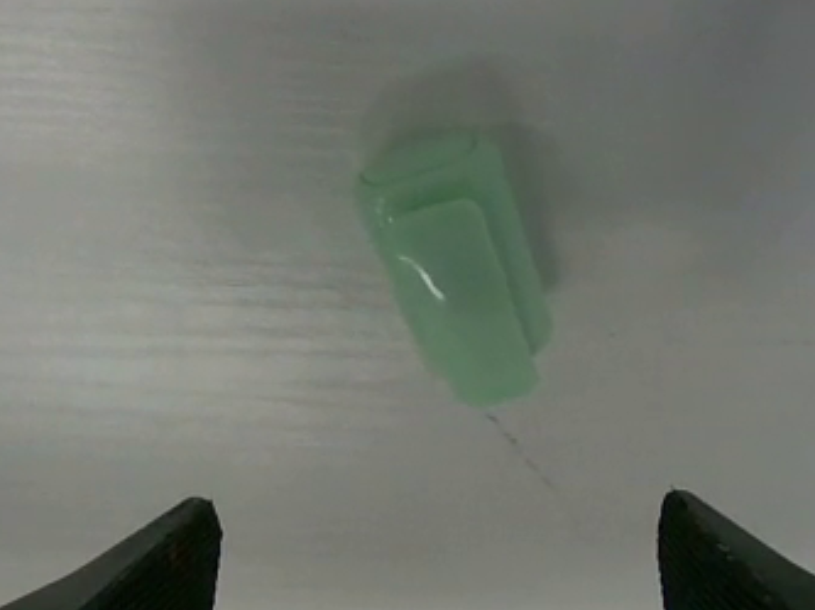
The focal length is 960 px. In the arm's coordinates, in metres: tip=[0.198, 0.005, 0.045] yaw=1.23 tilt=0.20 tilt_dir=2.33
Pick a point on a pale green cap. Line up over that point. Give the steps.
Pale green cap: at (454, 265)
Going straight down, the gripper lands at: (414, 352)
Gap right in the picture: about 0.006 m
Gap up in the picture: about 0.028 m
Picture right, in the arm's axes = (cos(yaw), sin(yaw)) = (cos(1.23), sin(1.23)) = (0.334, 0.942)
Picture up, in the arm's axes = (-sin(yaw), cos(yaw)) = (-0.942, 0.334)
Move = gap right * picture right + gap up * picture up = 0.006 * (0.334, 0.942) + 0.028 * (-0.942, 0.334) = (-0.024, 0.015) m
New position = tip + move = (0.198, 0.005) + (-0.024, 0.015) = (0.174, 0.020) m
Length of the move = sqrt((-0.024)^2 + 0.015^2) = 0.028 m
Lined up before the move (within 0.02 m)? 0.028 >= 0.02, so no
